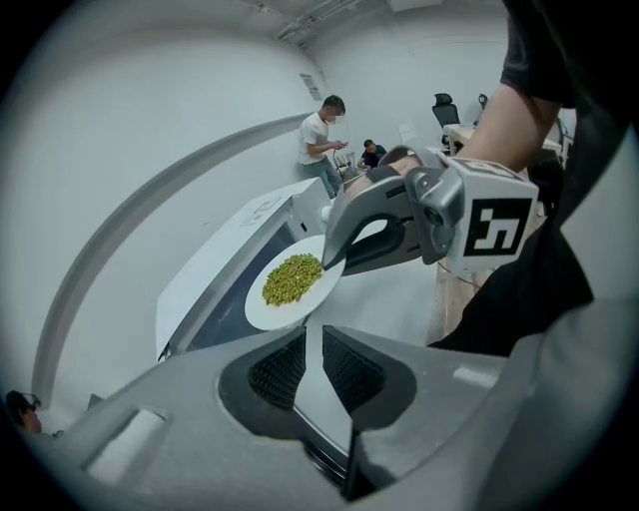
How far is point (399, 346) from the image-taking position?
0.067 m

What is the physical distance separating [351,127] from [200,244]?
11.287 feet

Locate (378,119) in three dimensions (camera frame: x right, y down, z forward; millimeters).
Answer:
(1242, -2629, 2242)

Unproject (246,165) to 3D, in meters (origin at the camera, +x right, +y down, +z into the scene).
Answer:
(-0.674, -0.856, 1.267)

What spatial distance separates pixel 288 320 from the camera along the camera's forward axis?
132 mm

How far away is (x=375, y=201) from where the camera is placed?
10.4cm

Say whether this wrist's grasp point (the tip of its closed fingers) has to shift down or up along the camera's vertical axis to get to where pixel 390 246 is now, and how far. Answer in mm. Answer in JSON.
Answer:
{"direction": "up", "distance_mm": 60}

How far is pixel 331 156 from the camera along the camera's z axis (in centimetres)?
247.4

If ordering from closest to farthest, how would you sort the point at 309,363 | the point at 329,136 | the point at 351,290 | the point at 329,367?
the point at 329,367 < the point at 309,363 < the point at 351,290 < the point at 329,136

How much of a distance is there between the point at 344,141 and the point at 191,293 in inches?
139.20

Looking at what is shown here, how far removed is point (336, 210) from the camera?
123 mm

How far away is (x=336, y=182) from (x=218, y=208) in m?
1.579

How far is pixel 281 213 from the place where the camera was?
0.269m

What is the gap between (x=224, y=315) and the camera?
0.442 m

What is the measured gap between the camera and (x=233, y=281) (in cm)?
21.1

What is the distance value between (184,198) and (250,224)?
113.2cm

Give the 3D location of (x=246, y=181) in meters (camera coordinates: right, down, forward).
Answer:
(-0.662, -0.688, 1.285)

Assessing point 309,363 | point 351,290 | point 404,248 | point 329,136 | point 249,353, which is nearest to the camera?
point 249,353

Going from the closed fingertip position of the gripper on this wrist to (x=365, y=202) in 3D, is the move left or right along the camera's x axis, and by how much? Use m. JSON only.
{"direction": "right", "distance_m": 0.029}

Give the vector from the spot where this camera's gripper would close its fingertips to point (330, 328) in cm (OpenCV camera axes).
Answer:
(0.3, 0.1, -1.0)

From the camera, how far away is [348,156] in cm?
276.9

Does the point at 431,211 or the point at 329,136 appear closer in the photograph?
the point at 431,211

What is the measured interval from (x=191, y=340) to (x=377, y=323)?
33.4cm

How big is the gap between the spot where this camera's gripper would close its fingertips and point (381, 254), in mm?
80

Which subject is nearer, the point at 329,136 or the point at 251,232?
the point at 251,232

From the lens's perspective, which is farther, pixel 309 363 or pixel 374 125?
pixel 374 125

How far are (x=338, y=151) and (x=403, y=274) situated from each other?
3.039m
